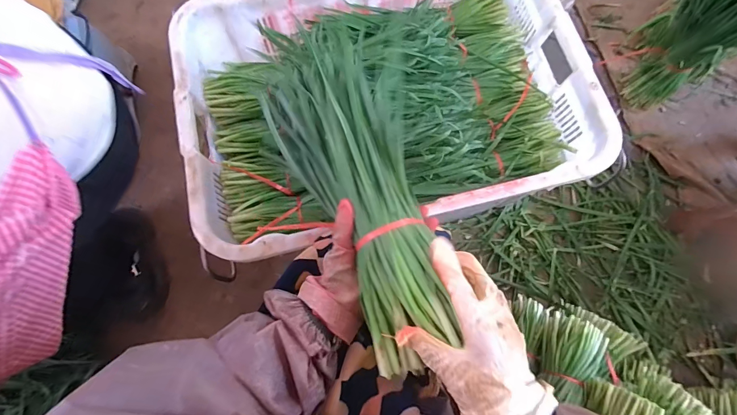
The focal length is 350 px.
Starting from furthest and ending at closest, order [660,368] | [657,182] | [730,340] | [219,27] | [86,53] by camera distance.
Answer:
[657,182] > [730,340] > [660,368] > [219,27] > [86,53]

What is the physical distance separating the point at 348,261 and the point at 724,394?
0.866 metres

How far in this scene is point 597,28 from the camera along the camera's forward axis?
1.103 m

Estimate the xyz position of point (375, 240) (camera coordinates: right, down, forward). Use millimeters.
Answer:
(7, 32, 339)

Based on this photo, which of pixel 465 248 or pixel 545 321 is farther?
pixel 465 248

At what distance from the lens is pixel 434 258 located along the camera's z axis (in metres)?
0.305

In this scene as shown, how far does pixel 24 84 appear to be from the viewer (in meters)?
0.413

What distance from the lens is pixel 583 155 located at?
614 millimetres

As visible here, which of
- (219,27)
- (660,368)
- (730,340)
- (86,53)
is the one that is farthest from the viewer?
(730,340)

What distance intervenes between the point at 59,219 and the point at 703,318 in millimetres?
1311

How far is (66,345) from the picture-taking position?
67.0cm

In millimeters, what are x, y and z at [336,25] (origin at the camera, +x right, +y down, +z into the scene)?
(-62, -350, 677)

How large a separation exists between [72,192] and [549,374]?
2.633ft

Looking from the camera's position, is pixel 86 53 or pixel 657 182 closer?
pixel 86 53

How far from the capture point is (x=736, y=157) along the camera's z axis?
96.3 cm

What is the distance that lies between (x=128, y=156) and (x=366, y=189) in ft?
1.509

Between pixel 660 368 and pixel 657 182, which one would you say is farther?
pixel 657 182

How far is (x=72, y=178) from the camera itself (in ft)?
1.564

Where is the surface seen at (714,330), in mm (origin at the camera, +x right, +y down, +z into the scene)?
(817, 290, 828)

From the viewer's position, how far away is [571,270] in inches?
33.27

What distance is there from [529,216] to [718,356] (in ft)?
1.675

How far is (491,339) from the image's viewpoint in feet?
0.844

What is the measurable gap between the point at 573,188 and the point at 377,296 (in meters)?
0.792
